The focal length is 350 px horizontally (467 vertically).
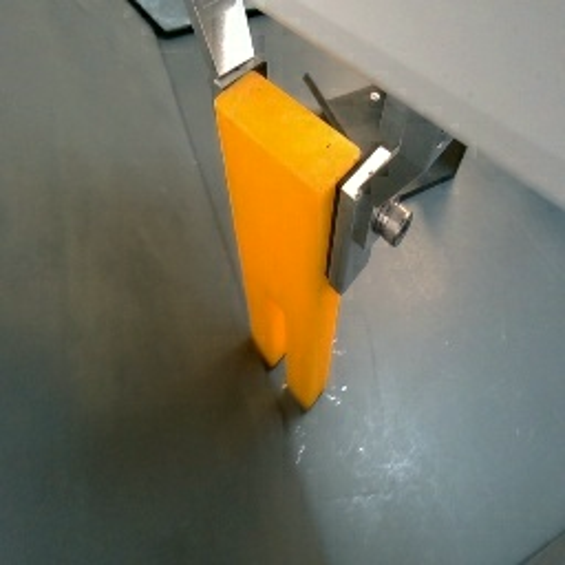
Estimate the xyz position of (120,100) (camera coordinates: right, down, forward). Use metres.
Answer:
(-0.128, -0.112, 0.281)

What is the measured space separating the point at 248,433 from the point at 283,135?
12.6 cm

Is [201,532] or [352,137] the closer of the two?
[201,532]

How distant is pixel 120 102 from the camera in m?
0.28

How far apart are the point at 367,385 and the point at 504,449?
0.09 meters

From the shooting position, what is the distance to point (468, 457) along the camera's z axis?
217 millimetres

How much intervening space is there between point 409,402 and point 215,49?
200mm

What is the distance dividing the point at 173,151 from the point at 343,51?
9.76 inches

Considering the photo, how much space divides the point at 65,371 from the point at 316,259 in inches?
4.23

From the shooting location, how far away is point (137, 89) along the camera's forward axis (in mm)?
313

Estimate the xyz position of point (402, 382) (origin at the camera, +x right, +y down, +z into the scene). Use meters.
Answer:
(0.088, 0.052, 0.239)

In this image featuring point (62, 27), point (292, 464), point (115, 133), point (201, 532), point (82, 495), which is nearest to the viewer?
point (82, 495)

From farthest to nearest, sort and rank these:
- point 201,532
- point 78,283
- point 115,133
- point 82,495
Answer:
1. point 115,133
2. point 78,283
3. point 201,532
4. point 82,495

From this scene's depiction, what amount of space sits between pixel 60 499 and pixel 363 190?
12.7 cm

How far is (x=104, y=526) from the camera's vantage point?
0.12m

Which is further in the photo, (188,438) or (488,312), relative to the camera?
(488,312)

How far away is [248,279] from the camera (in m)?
0.18

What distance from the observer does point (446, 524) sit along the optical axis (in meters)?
0.20

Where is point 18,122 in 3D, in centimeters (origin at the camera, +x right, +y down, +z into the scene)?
(-14.5, -6.8, 19.3)

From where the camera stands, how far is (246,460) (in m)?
0.18

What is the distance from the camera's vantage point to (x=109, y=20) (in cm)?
34.9

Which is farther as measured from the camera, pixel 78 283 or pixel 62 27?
pixel 62 27

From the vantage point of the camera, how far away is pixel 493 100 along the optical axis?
62 millimetres
